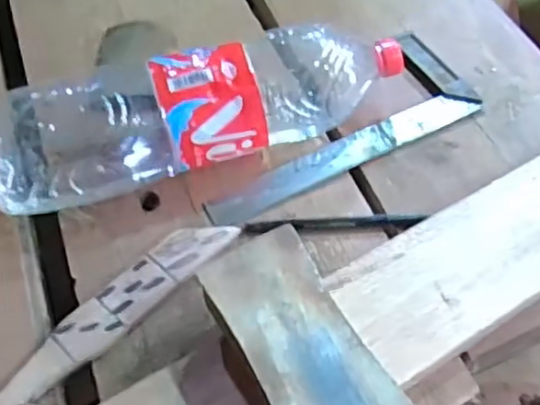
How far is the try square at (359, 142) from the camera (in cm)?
55.1
